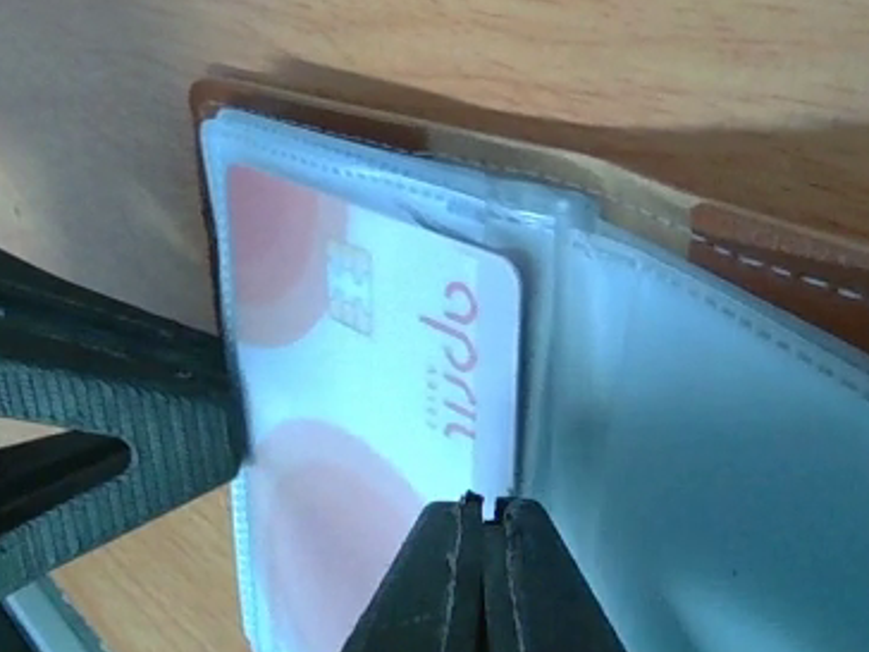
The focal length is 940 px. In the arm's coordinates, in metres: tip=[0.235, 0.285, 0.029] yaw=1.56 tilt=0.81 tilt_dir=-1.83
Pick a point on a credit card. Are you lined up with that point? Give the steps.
Credit card: at (364, 368)
Going straight down, the gripper lands at: (606, 478)
Offset right in the picture ≈ -0.025 m
Offset up in the picture ≈ 0.011 m
Picture right, in the arm's axes = (cos(yaw), sin(yaw)) = (cos(1.56), sin(1.56)) = (0.011, 1.000)
Picture up, in the arm's axes = (-sin(yaw), cos(yaw)) = (-1.000, 0.011)
Move = offset right × picture right + offset up × picture up = -0.025 × (0.011, 1.000) + 0.011 × (-1.000, 0.011) = (-0.011, -0.025) m
Goal = tip + move = (0.235, 0.285) + (-0.011, -0.025) = (0.224, 0.260) m
Length of the move = √((-0.011)² + (-0.025)²) = 0.027 m
Lined up (within 0.02 m)? 0.027 ≥ 0.02, so no
